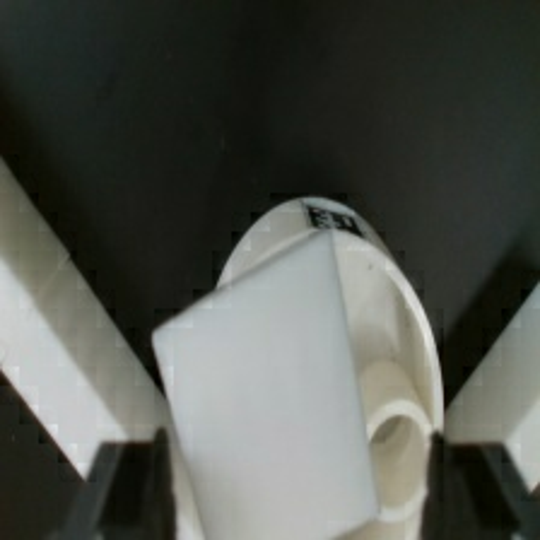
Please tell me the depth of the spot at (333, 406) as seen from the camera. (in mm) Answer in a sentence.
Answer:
The spot at (333, 406) is at a depth of 77mm.
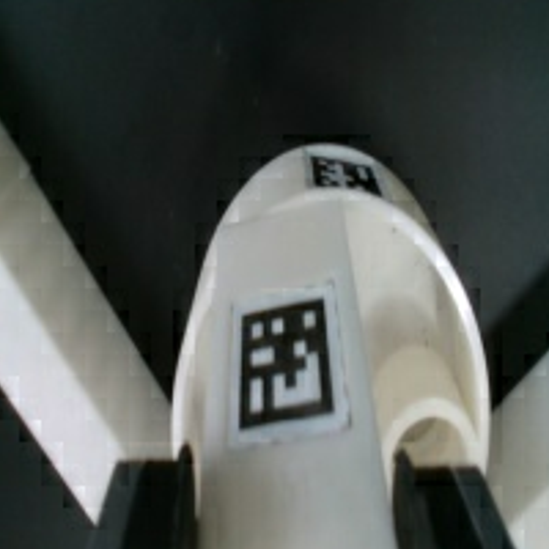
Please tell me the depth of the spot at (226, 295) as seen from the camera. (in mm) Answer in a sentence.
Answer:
The spot at (226, 295) is at a depth of 111mm.
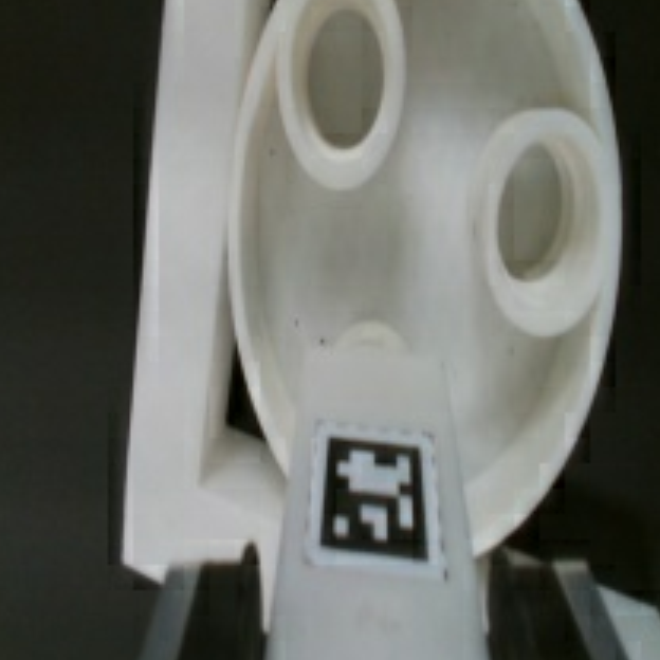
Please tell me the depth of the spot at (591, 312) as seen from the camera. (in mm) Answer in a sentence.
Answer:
The spot at (591, 312) is at a depth of 139mm.
